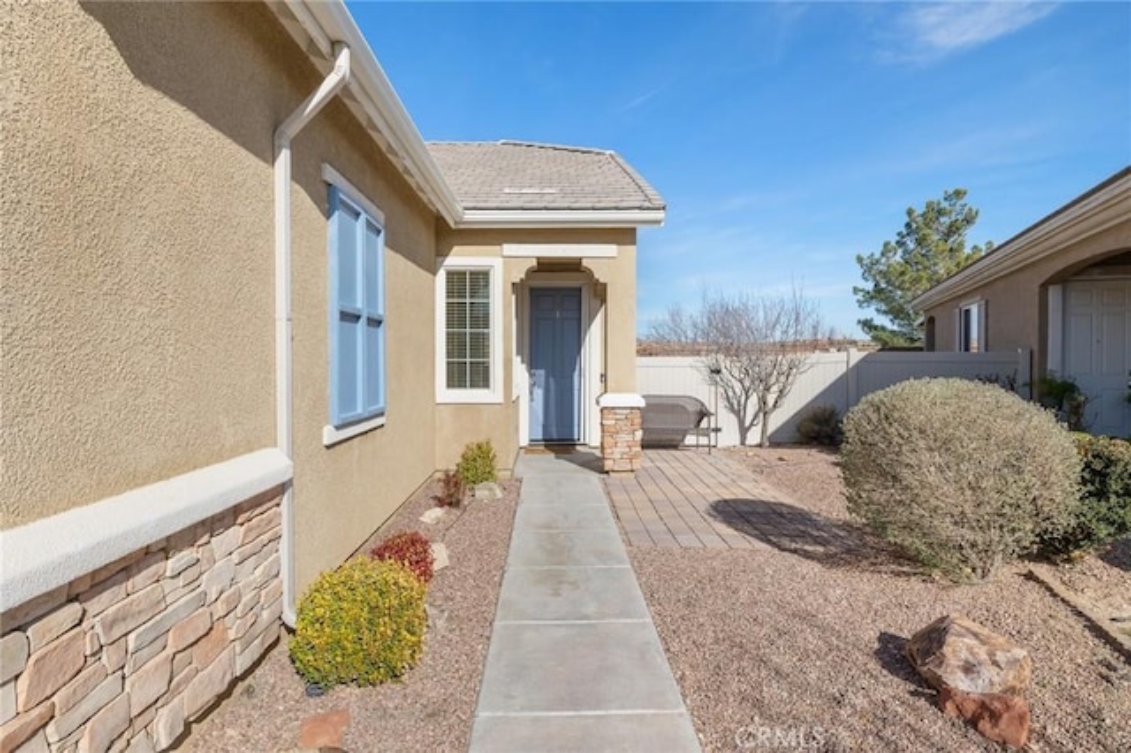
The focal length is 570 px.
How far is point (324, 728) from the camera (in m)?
2.633
